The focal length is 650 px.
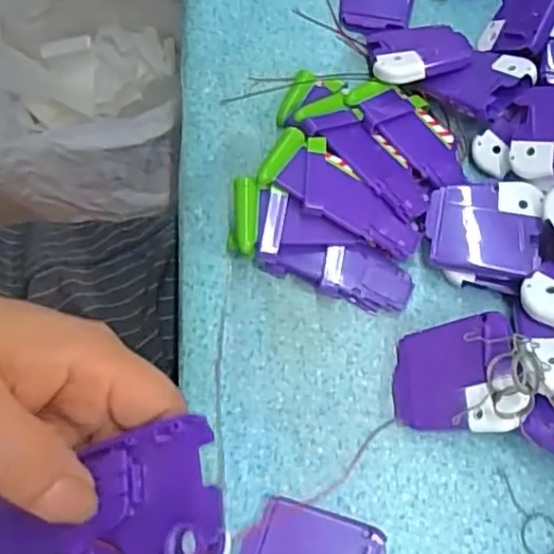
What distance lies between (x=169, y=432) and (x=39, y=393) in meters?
0.047

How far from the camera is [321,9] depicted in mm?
408

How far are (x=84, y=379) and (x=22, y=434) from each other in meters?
0.024

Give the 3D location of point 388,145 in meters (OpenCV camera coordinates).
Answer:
(0.064, -0.075, 0.359)

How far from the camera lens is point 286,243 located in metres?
0.338

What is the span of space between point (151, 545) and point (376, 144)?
21.7 cm

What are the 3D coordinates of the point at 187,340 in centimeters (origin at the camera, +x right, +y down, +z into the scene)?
(-4.2, 2.9, 35.5)

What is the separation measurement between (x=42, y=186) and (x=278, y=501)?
1.958ft

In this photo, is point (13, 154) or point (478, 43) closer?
point (478, 43)

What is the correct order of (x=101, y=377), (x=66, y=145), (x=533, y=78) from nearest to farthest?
(x=101, y=377)
(x=533, y=78)
(x=66, y=145)

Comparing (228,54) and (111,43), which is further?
(111,43)

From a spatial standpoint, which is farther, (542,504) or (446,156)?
(446,156)

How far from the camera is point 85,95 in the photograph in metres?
0.851

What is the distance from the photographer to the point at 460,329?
12.40 inches

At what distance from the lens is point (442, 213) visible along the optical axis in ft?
1.094

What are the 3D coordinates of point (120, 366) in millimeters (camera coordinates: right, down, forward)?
(-54, 29, 259)

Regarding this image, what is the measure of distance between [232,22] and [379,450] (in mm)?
275

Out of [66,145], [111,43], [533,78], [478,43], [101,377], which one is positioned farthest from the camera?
[111,43]

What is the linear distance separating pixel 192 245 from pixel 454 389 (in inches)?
6.22

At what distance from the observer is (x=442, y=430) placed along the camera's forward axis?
1.022 ft

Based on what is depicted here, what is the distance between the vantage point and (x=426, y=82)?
1.188 feet

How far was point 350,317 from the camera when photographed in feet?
1.145

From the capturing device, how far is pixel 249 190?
33.8cm
